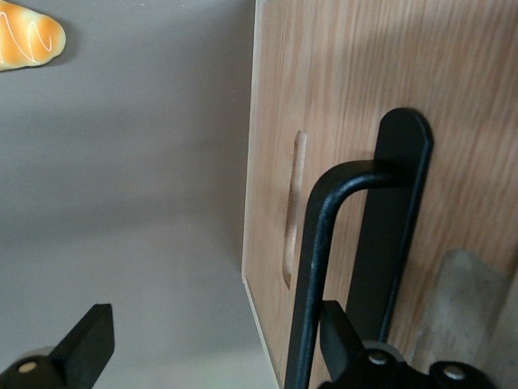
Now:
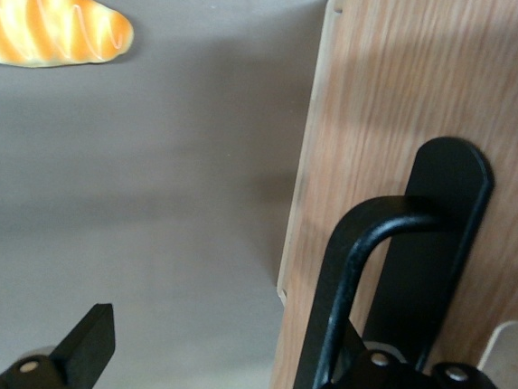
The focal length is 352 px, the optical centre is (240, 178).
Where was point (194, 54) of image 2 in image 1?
[130, 51]
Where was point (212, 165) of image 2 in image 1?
[162, 157]
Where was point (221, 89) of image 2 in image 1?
[160, 83]
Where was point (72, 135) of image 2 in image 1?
[22, 136]
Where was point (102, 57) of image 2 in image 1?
[36, 60]
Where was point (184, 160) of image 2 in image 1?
[133, 154]
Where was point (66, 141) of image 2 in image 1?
[16, 143]
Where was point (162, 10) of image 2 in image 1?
[93, 11]
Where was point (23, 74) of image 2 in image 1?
out of view
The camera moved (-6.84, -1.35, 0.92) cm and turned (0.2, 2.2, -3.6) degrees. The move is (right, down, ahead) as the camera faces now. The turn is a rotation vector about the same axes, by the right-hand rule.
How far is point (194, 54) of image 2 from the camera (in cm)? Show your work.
In image 1: (130, 51)
Lens distortion: small
With the camera's turn undone = (130, 51) rotated by (-0.2, -2.2, 3.6) degrees = (123, 44)
Shift in x = 123 - 194 = -71 px
Pixels from centre = 123 - 240 = -117 px
Depth = (focal length · move right - pixels from centre · move ahead) / shift = (352 · (-6.84) - (-117) · 0.92) / (-71) = (-2407.68 - (-107.64)) / (-71) = -2300.04 / (-71) = 32.4 cm
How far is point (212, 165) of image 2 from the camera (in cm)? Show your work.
In image 1: (162, 157)
Lens distortion: small
With the camera's turn undone = (162, 157) rotated by (-0.2, -2.2, 3.6) degrees = (149, 153)
Shift in x = 149 - 212 = -63 px
Pixels from centre = 149 - 240 = -91 px
Depth = (focal length · move right - pixels from centre · move ahead) / shift = (352 · (-6.84) - (-91) · 0.92) / (-63) = (-2407.68 - (-83.72)) / (-63) = -2323.96 / (-63) = 36.9 cm
